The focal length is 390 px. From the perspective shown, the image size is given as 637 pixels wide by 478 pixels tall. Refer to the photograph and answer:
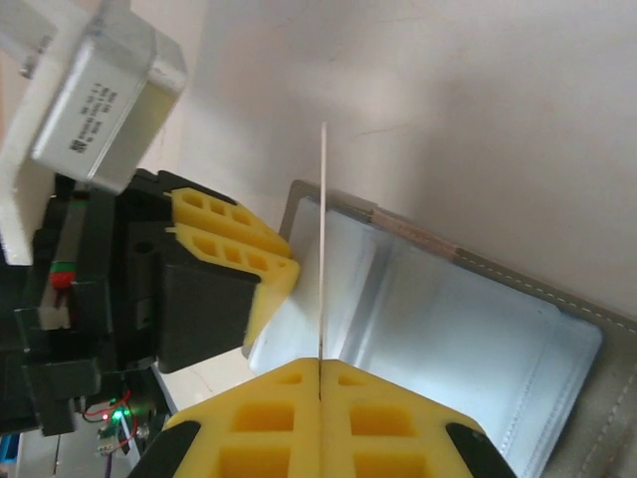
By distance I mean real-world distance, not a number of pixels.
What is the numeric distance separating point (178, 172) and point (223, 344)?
0.219 meters

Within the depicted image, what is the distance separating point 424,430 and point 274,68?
216mm

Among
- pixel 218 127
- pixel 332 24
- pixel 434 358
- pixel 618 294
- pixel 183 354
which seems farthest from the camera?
pixel 218 127

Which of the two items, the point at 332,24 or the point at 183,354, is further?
the point at 332,24

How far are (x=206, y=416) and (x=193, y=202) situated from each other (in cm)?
12.3

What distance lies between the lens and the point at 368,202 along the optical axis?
16.7 centimetres

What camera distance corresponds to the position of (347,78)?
181mm

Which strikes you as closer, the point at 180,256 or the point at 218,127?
the point at 180,256

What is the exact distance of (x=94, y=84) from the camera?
0.313 ft

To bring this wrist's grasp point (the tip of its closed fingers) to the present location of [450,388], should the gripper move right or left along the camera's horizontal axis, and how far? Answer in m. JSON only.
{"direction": "right", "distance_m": 0.041}

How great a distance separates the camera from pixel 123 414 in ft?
1.288

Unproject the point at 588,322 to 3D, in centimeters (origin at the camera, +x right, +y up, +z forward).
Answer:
(7.3, -2.2, 10.4)

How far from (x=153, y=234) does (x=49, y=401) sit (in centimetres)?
6.0

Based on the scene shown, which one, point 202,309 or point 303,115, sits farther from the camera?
point 303,115

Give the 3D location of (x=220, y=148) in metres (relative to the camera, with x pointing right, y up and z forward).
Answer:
(-0.068, 0.064, 0.278)

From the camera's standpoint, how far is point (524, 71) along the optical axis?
12.1 centimetres

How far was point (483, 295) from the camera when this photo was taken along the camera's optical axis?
0.119 metres

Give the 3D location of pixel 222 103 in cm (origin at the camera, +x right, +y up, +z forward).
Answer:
(-6.7, 9.7, 27.8)

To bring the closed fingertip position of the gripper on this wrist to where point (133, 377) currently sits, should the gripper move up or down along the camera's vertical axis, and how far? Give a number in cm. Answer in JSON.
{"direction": "down", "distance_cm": 10.1}

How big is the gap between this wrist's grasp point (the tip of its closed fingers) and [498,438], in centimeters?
5.9

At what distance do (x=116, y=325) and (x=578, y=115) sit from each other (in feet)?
0.542

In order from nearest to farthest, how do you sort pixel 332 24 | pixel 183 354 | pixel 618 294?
pixel 618 294 < pixel 183 354 < pixel 332 24

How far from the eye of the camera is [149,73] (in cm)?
9.8

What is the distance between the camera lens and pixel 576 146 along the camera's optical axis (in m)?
0.109

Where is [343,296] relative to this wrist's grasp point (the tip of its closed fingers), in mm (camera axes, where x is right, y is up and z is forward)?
(10, 10, 69)

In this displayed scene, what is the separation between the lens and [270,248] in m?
0.183

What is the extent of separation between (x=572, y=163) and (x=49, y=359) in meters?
0.160
